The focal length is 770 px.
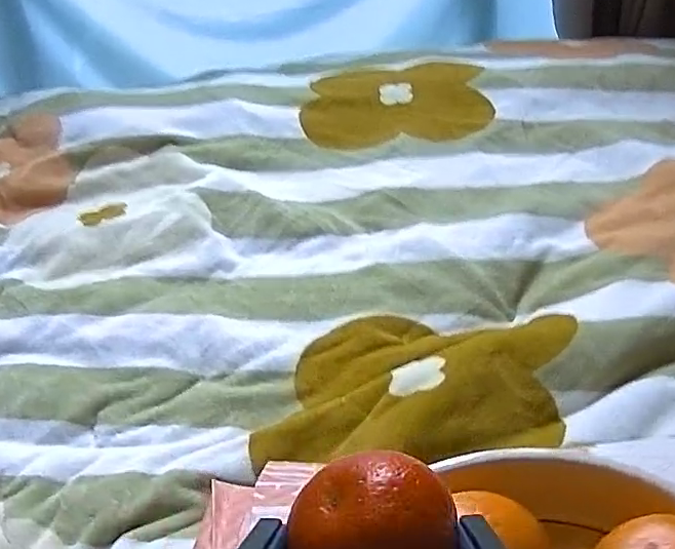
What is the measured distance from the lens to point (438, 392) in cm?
61.5

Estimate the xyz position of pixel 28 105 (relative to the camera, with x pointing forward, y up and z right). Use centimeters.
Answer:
(115.8, 28.5, -50.2)

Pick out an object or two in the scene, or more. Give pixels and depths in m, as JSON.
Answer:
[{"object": "cream bowl", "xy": [594, 472], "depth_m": 0.295}, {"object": "flower-patterned striped quilt", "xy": [204, 267], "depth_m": 0.826}]

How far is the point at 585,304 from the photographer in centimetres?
70.4

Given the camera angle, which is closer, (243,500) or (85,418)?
(243,500)

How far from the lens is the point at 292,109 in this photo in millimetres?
1058

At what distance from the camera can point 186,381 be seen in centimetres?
70.0

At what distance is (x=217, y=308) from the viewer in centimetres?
77.1

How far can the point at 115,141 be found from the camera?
1.023 m

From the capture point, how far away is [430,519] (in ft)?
0.405

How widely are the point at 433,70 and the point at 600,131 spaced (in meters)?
0.276

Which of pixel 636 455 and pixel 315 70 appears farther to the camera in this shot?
pixel 315 70

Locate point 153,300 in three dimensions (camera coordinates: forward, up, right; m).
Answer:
(0.791, -0.025, -0.194)

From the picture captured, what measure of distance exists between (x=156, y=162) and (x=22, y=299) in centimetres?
26.2

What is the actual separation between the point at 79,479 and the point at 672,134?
33.09 inches

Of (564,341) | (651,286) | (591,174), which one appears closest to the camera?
(564,341)

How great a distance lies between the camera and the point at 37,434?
0.663m

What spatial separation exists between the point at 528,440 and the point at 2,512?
1.480ft
